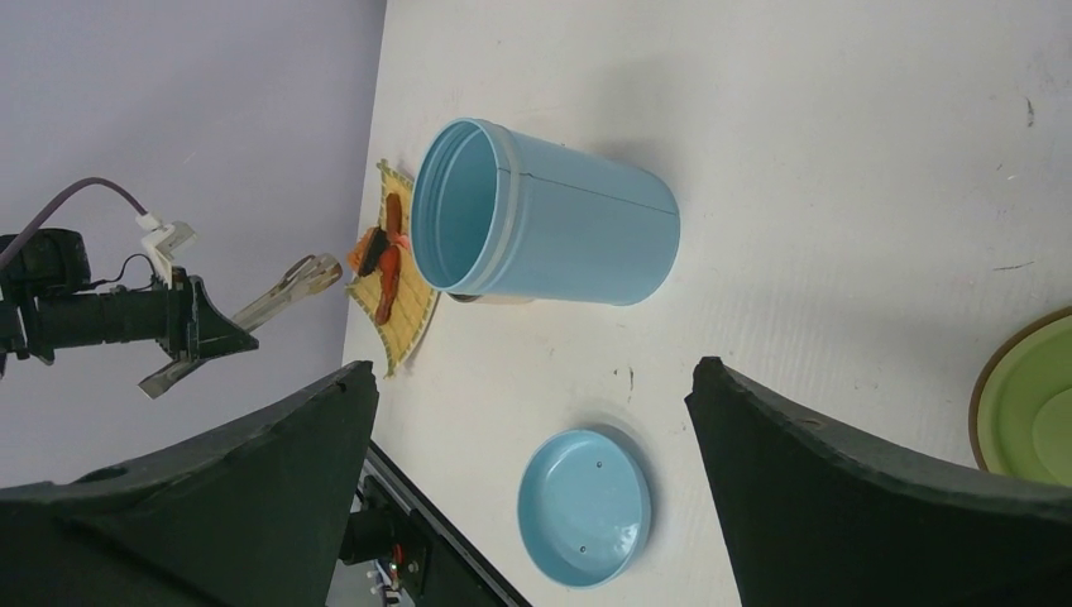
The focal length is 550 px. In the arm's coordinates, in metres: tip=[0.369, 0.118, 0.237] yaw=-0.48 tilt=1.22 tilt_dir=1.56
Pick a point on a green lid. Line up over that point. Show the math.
Green lid: pixel (1030, 411)
Where the gripper would land: (861, 370)
Offset right in the picture ≈ 0.066 m
Offset up in the picture ≈ -0.017 m
Picture right, in the arm's axes = (cos(yaw), sin(yaw)) = (cos(-0.48), sin(-0.48)) = (0.887, -0.462)
Picture up, in the arm's axes = (-sin(yaw), cos(yaw)) = (0.462, 0.887)
Move = offset right × picture right + offset up × picture up = 0.066 × (0.887, -0.462) + (-0.017) × (0.462, 0.887) = (0.051, -0.046) m
Target = tip + move = (0.369, 0.118) + (0.051, -0.046) = (0.420, 0.072) m
Distance to move = √(0.051² + (-0.046)²) = 0.069 m
Lined up before the move (within 0.02 m)? 0.069 ≥ 0.02, so no
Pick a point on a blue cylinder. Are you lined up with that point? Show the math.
Blue cylinder: pixel (558, 215)
Where the gripper would land: (861, 370)
Offset right in the picture ≈ -0.114 m
Offset up in the picture ≈ 0.089 m
Picture right, in the arm's axes = (cos(yaw), sin(yaw)) = (cos(-0.48), sin(-0.48)) = (0.887, -0.462)
Picture up, in the arm's axes = (-sin(yaw), cos(yaw)) = (0.462, 0.887)
Move = offset right × picture right + offset up × picture up = -0.114 × (0.887, -0.462) + 0.089 × (0.462, 0.887) = (-0.060, 0.132) m
Target = tip + move = (0.369, 0.118) + (-0.060, 0.132) = (0.309, 0.250) m
Distance to move = √((-0.060)² + 0.132²) = 0.145 m
Lined up (within 0.02 m)? 0.145 ≥ 0.02, so no
